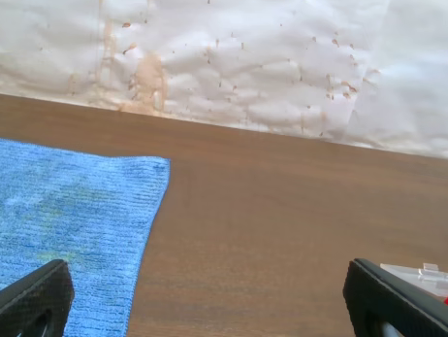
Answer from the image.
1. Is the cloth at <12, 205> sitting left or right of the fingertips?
The answer is left.
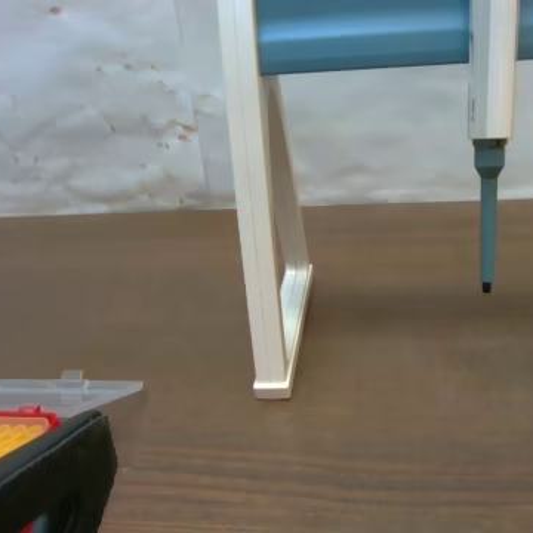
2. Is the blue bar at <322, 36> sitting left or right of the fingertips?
The answer is left.
